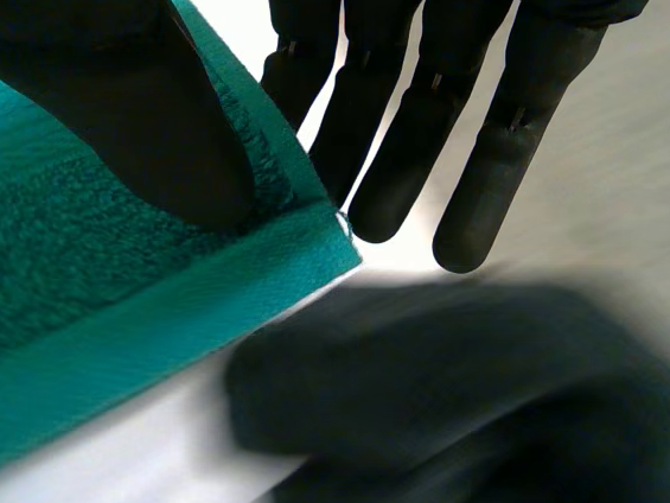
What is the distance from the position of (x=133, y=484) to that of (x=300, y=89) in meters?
0.18

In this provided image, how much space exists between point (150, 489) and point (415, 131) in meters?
0.19

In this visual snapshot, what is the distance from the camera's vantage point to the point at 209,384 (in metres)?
0.23

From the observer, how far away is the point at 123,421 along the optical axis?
0.689 feet

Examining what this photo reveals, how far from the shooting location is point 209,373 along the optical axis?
235mm

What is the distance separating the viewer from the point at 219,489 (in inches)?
9.16

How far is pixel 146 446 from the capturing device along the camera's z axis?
21.4cm

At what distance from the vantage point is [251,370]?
223 millimetres

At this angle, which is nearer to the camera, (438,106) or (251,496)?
(438,106)

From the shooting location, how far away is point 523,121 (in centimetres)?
11.8

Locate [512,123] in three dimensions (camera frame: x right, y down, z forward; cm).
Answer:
(4.4, -3.2, 11.8)

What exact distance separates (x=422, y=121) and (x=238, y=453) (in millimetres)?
188

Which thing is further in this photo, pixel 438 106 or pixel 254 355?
pixel 254 355

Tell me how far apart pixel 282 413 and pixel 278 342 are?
0.109ft

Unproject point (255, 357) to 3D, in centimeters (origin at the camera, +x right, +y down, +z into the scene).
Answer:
(-3.9, 5.2, 22.6)

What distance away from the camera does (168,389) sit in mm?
232

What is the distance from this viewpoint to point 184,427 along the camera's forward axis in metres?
0.23

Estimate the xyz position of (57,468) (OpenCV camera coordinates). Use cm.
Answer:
(-11.3, 8.8, 18.3)

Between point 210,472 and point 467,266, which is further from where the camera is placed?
point 210,472

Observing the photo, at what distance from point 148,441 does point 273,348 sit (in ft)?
0.24

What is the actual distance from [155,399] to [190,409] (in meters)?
0.02
